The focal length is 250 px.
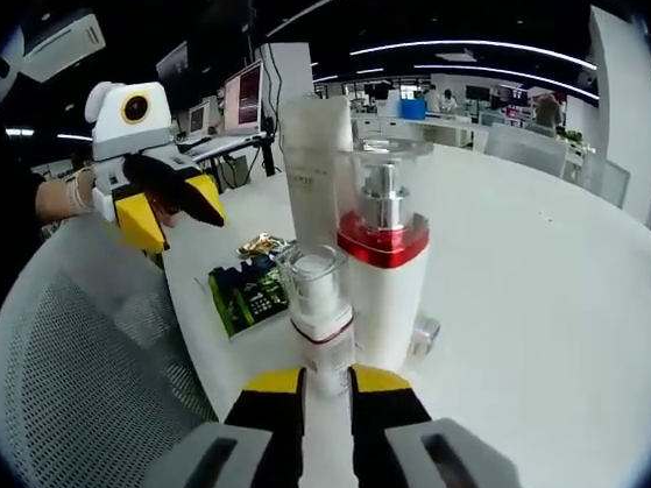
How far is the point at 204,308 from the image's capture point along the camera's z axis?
25.7 centimetres

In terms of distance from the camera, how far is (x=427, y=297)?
0.23m

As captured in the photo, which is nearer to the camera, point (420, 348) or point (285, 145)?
point (285, 145)

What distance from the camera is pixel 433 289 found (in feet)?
0.80

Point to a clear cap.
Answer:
(317, 310)

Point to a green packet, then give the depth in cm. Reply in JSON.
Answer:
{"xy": [248, 292], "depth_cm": 26.6}

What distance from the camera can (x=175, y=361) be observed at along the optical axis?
0.20 m

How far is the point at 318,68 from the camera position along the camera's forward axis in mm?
4814

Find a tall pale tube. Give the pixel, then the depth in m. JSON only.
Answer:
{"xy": [319, 164], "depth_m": 0.120}

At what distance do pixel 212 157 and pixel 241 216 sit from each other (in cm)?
25.7

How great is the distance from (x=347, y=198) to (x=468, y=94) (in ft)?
18.50

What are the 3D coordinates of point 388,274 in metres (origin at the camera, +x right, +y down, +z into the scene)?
(0.027, 0.013, 0.102)

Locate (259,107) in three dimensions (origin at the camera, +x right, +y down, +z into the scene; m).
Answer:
(-0.192, -0.399, 0.618)

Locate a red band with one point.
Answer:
[384,253]

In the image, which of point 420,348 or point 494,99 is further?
point 494,99

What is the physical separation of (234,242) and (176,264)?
10.7 cm

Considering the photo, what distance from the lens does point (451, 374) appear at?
15.7 cm

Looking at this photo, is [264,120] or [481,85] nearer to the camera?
[264,120]

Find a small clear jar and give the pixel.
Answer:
[422,333]

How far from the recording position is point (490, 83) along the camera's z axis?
141.70 inches

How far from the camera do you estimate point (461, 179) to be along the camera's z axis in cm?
54.9

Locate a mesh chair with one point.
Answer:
(75,374)

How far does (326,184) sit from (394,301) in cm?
6.6
